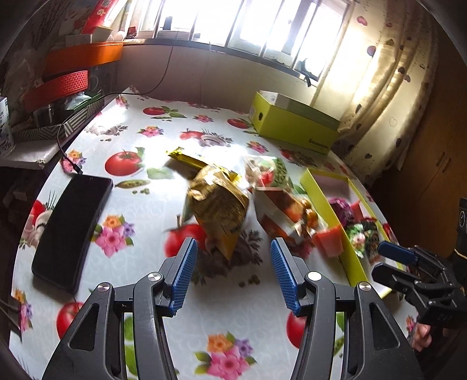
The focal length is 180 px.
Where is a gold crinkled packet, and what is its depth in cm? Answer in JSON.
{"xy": [217, 205], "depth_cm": 17.6}
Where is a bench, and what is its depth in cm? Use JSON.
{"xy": [257, 333], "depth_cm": 14.1}
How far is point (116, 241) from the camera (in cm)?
16.5
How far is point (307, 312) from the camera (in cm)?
6.1
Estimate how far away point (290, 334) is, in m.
0.14
